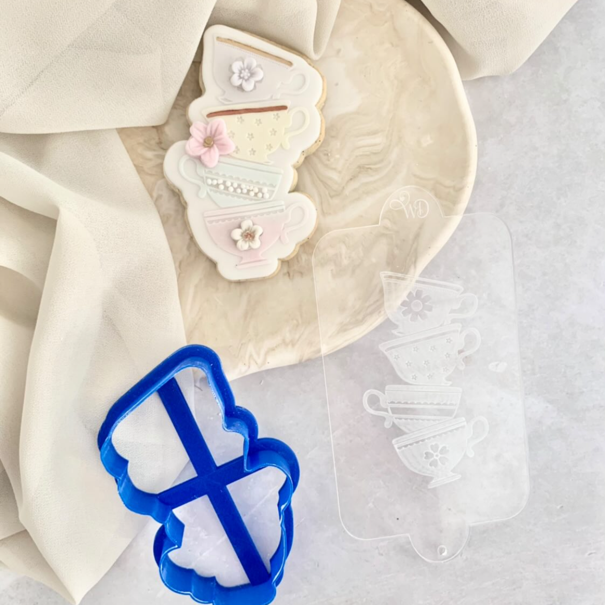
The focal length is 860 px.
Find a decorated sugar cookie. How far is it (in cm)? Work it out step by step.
Position in the image: (249, 152)
Opposite edges: (242, 280), (255, 36)
Apparent size = √((255 - 242)² + (280 - 36)²) = 244 px
Actual size ≈ 10.0 cm
Distance from the camera = focal length · actual size / apparent size = 860 · 10.0 / 244 = 35.2 cm
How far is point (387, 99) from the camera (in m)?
0.36
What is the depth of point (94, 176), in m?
0.35
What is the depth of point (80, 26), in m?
0.34
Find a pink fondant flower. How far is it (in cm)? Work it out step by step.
Position in the image: (209, 142)
Opposite edges: (195, 156), (225, 124)
Apparent size = √((225 - 195)² + (156 - 124)²) = 44 px
Actual size ≈ 1.8 cm
Distance from the camera = focal length · actual size / apparent size = 860 · 1.8 / 44 = 35.2 cm
